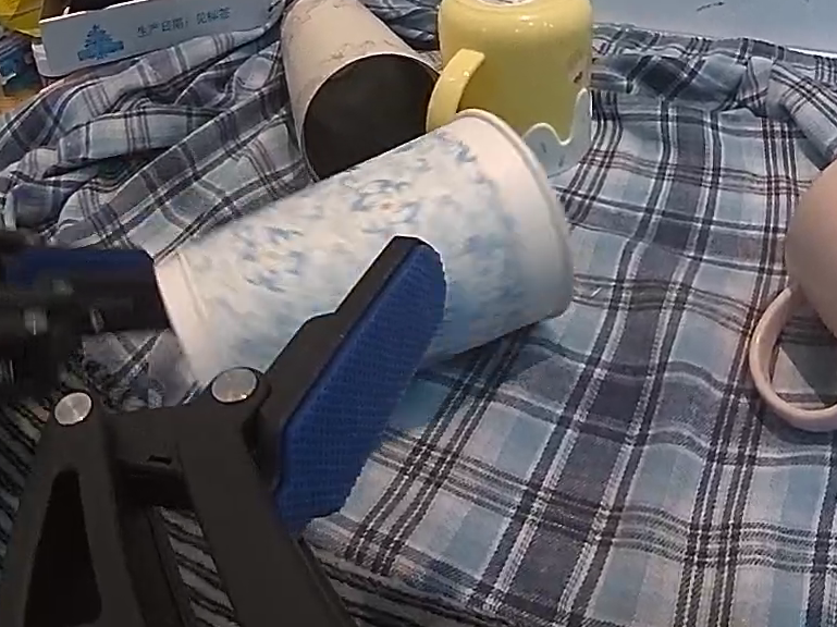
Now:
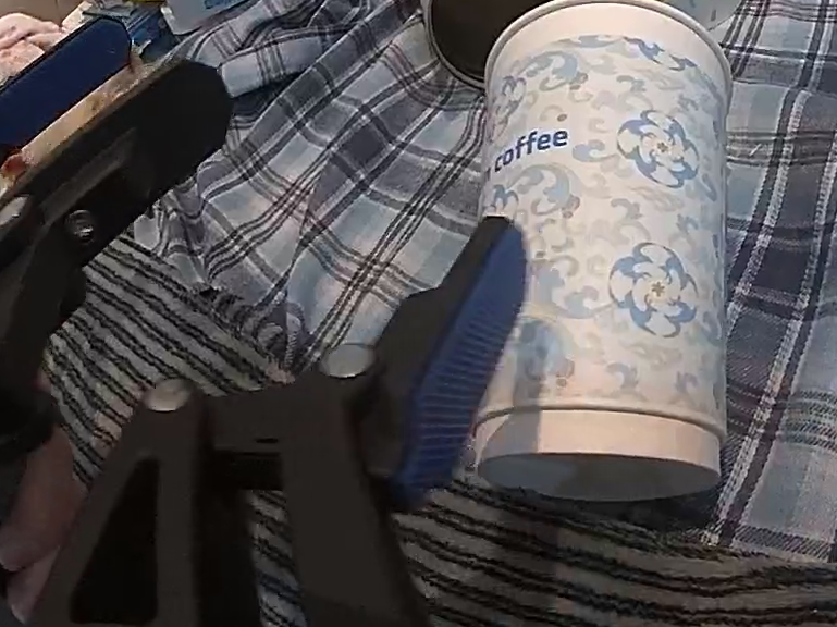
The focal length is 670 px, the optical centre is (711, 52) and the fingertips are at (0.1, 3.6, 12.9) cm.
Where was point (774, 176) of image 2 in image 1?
[613, 318]
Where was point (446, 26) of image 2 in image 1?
[318, 136]
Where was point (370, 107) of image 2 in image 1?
[232, 199]
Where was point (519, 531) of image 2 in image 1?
[390, 613]
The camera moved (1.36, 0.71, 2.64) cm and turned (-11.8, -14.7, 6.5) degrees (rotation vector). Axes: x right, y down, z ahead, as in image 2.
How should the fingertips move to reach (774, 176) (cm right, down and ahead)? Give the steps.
Same point in image 1: (613, 318)
Lens distortion: too large to triangulate
Depth by eye ≈ 24.5 cm
Right of the camera = (x - centre x) · depth / focal length = (774 - 711) · 24.5 / 670 = 2.3 cm
Down from the camera = (y - centre y) · depth / focal length = (176 - 52) · 24.5 / 670 = 4.5 cm
Offset = (right, down, depth) - fingertips = (2.3, 4.5, 24.5) - (0.1, 3.6, 12.9) = (2.2, 0.9, 11.6) cm
If I closed now, would that point be between the fingertips? no
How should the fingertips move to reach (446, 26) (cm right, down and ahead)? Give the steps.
Same point in image 1: (318, 136)
Lens distortion: too large to triangulate
Depth by eye ≈ 29.2 cm
Right of the camera ≈ -12.2 cm
Down from the camera ≈ -1.2 cm
Offset = (right, down, depth) - fingertips = (-12.2, -1.2, 29.2) - (0.1, 3.6, 12.9) = (-12.3, -4.8, 16.3) cm
If I closed now, would that point be between the fingertips? no
